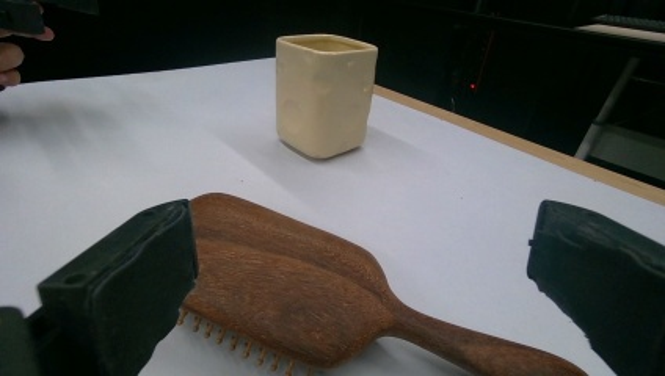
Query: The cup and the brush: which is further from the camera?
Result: cup
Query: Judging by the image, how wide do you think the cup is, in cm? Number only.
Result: 9.6
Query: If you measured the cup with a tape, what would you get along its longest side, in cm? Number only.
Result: 13.5
